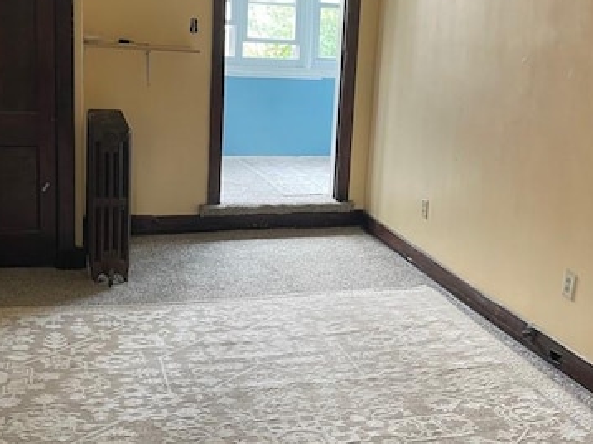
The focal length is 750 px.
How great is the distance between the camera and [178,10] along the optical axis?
450 cm

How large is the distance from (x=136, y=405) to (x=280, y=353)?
669 mm

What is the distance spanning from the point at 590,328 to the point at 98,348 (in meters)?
1.97

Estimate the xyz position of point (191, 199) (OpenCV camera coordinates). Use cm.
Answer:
(-67, -15, 488)

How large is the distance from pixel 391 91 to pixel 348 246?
1016mm

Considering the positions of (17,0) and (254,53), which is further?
(254,53)

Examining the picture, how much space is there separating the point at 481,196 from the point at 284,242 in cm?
148

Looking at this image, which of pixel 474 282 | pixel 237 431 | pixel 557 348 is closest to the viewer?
pixel 237 431

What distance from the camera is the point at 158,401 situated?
274cm

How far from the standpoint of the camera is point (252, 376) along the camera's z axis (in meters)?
2.95

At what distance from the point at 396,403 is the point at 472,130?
1.57 metres

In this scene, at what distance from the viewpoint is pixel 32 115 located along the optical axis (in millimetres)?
3822

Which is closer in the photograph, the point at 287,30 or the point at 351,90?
the point at 351,90

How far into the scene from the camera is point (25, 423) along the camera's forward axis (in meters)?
2.58

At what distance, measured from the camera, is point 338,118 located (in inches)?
199

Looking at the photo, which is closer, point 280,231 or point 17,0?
point 17,0

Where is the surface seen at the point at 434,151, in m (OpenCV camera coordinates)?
(0.78, -0.40, 4.17)

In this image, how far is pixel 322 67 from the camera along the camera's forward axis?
24.4ft

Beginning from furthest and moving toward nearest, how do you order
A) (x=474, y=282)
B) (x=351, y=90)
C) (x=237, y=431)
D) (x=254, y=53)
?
(x=254, y=53)
(x=351, y=90)
(x=474, y=282)
(x=237, y=431)

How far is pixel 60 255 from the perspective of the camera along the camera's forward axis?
4.03 metres

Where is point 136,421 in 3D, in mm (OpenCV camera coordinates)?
(-532, 663, 2611)

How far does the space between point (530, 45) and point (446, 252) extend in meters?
1.29

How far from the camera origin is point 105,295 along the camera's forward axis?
3.74m
